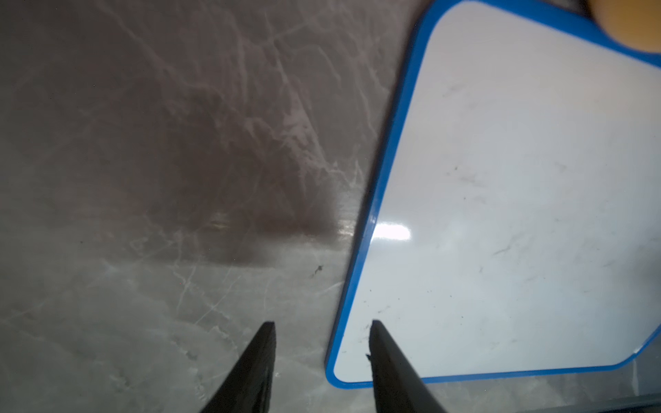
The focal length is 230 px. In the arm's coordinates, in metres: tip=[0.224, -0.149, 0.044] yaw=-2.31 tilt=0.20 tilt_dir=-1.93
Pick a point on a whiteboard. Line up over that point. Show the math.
Whiteboard: at (506, 270)
Spot straight below the gripper: (313, 279)
Error right in the image ≈ 0.123 m
Error up in the image ≈ -0.010 m, after correcting for the viewing angle (in raw pixels, the point is above the landing spot)
Image right, in the arm's axes = (cos(yaw), sin(yaw)) = (cos(-2.31), sin(-2.31)) = (-0.674, -0.739)
Image up, in the arm's axes = (-sin(yaw), cos(yaw)) = (0.739, -0.674)
Move = error right × image right + error up × image up = 0.123 × (-0.674, -0.739) + (-0.010) × (0.739, -0.674) = (-0.090, -0.084) m
New position = tip + move = (0.224, -0.149) + (-0.090, -0.084) = (0.134, -0.233) m
Distance to move = √((-0.090)² + (-0.084)²) = 0.123 m
Lined up before moving (within 0.02 m)? 0.123 ≥ 0.02, so no
